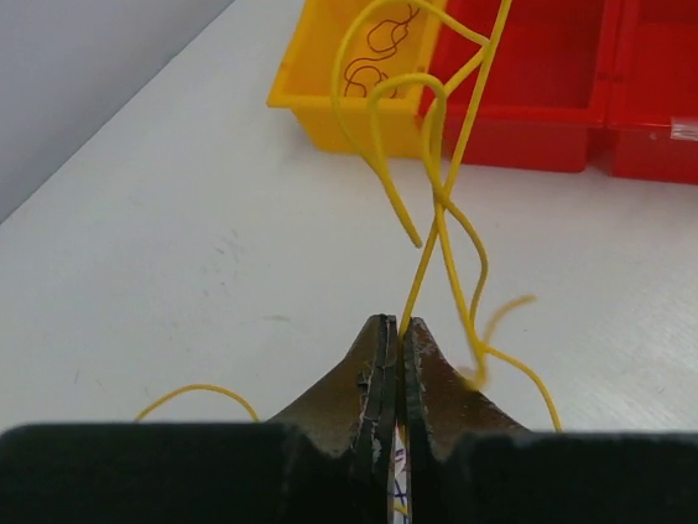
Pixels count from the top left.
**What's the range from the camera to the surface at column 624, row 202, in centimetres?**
34.0 centimetres.

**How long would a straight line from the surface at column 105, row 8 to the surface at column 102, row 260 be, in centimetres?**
26.1 centimetres.

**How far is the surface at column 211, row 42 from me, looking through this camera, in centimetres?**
51.4 centimetres.

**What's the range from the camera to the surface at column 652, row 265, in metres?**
0.323 metres.

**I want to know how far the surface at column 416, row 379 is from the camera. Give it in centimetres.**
9.6 centimetres.

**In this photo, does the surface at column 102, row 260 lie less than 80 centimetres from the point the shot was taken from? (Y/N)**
Y.

